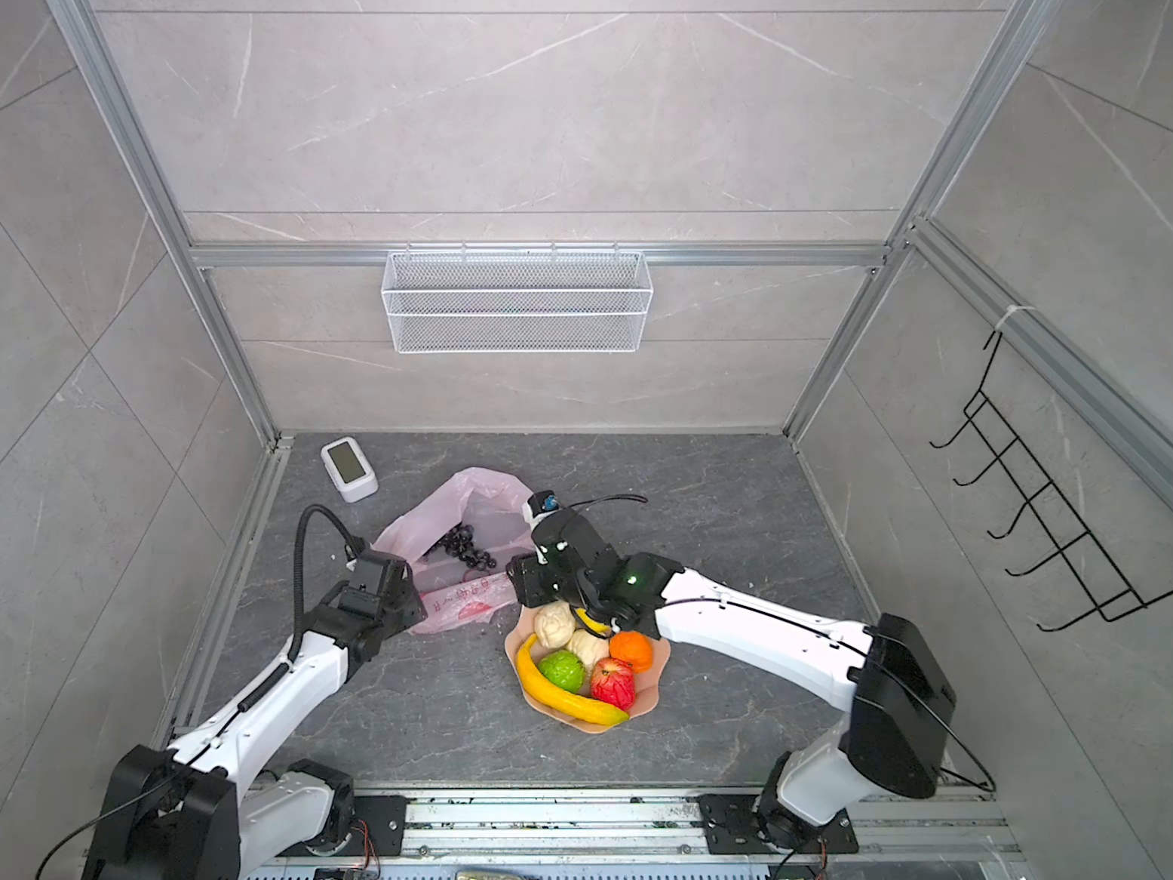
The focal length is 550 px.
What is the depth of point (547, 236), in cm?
92.9
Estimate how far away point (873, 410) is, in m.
1.028
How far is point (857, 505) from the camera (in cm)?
109.2
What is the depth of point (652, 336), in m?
1.076
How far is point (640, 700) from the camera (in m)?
0.809
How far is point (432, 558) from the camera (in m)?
1.017
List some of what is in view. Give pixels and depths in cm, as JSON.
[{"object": "white wire mesh basket", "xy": [427, 309], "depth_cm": 90.1}, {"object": "black wire hook rack", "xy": [1113, 595], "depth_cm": 59.4}, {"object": "small white digital clock", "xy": [345, 463], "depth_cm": 112.5}]
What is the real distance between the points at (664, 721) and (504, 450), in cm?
61.7
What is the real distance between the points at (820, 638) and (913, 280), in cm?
78.1
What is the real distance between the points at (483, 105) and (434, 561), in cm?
72.6
